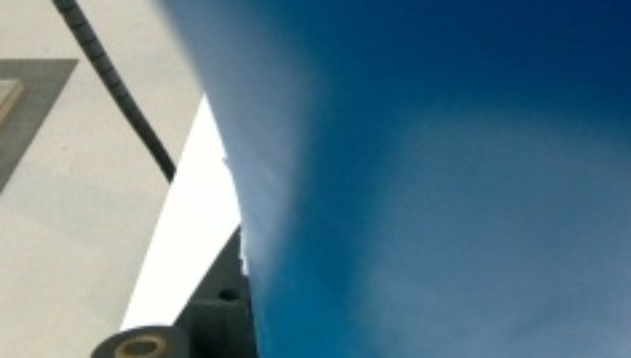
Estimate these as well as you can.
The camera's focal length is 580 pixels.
is the camera less than 60 cm away from point (161, 281)
Return a boolean.
true
What's the spatial distance between point (25, 156) and point (161, 281), in centimeters?
84.6 cm
Quick one: depth of point (102, 113), in centimeters?
114.1 cm
If I drew a straight line from point (110, 217) to point (17, 335), how long would it be, in centimeters?
21.8 cm
From the camera's point of view, is point (25, 156) more than 200 cm away? Return a boolean.
false
